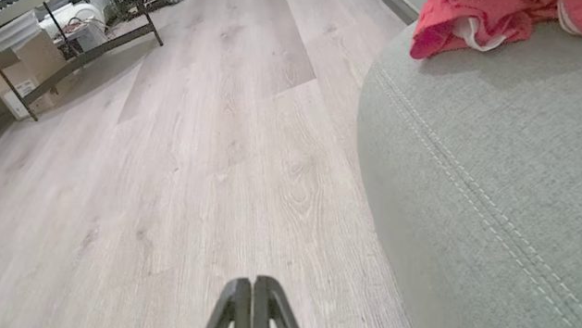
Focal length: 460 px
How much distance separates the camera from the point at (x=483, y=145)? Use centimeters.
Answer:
31.7 centimeters
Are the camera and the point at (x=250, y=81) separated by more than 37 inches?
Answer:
yes
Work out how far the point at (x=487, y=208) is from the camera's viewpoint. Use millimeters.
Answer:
283 millimeters
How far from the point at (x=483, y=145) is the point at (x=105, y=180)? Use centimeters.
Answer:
123.3 centimeters
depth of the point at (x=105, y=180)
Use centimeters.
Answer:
134.7 centimeters
